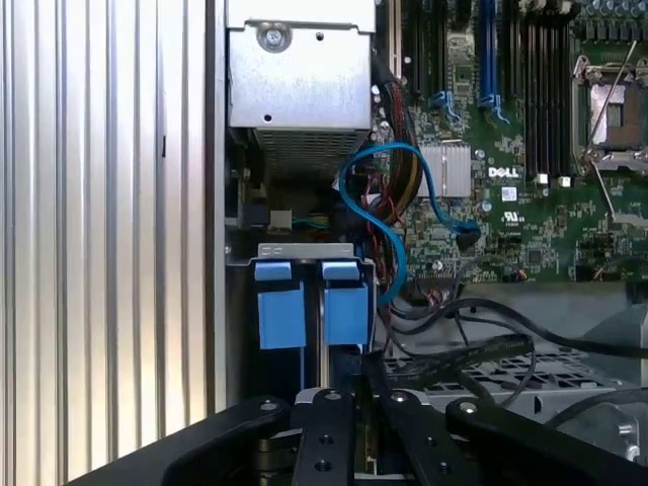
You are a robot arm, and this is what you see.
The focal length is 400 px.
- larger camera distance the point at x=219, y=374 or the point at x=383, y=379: point at x=219, y=374
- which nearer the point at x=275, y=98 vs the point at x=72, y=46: point at x=275, y=98
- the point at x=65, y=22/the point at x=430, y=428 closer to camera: point at x=430, y=428
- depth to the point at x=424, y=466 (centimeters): 7.9
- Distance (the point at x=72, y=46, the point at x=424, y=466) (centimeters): 38.8
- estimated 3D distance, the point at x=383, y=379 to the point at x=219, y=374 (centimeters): 7.7
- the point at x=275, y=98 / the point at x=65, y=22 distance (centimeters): 26.6
